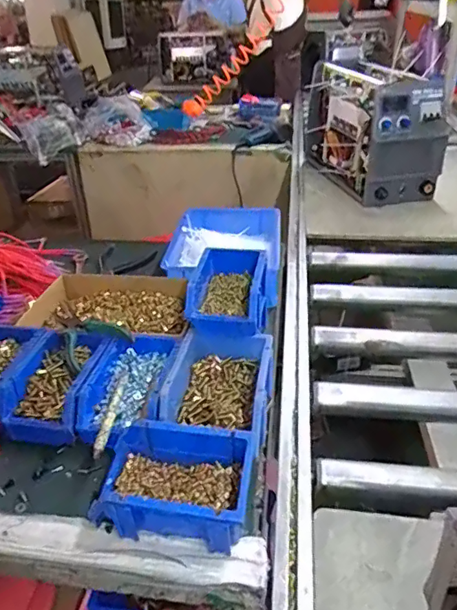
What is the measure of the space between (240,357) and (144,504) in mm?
270

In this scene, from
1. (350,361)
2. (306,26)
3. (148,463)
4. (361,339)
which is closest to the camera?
(148,463)

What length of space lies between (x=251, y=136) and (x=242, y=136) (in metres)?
0.031

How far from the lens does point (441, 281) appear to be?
1.197m

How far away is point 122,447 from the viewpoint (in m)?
0.575

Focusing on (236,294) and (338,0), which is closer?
(236,294)

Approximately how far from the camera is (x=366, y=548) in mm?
552

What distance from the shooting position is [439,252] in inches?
47.78

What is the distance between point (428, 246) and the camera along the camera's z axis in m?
1.203

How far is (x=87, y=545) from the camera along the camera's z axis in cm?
53.0

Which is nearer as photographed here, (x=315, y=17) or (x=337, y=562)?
(x=337, y=562)

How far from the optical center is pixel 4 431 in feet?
2.002

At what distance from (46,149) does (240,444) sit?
63.89 inches

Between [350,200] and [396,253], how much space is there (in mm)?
220

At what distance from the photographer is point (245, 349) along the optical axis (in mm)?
710

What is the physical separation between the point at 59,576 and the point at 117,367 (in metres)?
0.259

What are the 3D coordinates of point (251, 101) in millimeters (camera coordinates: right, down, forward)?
(99, -872, 2154)

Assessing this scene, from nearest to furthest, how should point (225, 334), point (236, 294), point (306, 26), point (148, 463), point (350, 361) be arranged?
point (148, 463) < point (225, 334) < point (236, 294) < point (350, 361) < point (306, 26)

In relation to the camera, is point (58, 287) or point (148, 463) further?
point (58, 287)

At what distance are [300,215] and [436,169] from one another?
376 millimetres

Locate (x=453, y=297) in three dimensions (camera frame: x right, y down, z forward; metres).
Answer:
(0.447, -0.016, 1.026)

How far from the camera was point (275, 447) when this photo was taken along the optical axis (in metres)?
0.654

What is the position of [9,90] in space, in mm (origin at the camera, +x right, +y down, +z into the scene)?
(-967, -947, 2170)
